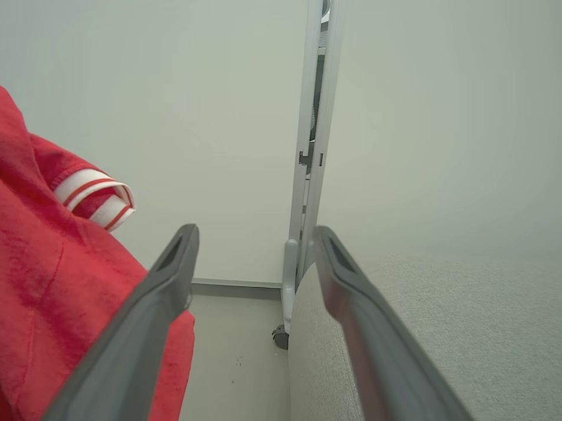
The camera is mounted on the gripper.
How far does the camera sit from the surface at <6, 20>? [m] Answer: 0.619 m.
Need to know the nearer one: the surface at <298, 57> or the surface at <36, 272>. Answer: The surface at <36, 272>.
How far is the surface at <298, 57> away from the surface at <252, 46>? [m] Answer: 0.117 m.
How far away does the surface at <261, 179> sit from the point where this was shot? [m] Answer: 0.810 m.
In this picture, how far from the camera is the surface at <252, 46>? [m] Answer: 0.696 m.
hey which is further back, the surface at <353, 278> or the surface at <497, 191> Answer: The surface at <497, 191>.
